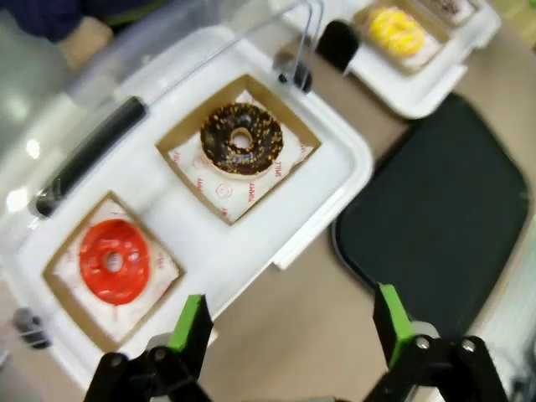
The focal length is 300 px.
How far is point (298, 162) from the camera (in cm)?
35.5
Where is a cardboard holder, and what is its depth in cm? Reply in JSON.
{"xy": [60, 289], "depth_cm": 30.0}
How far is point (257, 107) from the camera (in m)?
0.342
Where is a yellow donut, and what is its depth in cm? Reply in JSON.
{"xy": [399, 33], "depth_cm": 37.6}
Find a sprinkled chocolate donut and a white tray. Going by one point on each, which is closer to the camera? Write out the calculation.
Sprinkled chocolate donut: at (231, 121), depth ≈ 33.3 cm
White tray: at (414, 95), depth ≈ 38.6 cm
Comparison: 33.3 < 38.6
Closer: sprinkled chocolate donut
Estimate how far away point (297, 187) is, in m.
0.357
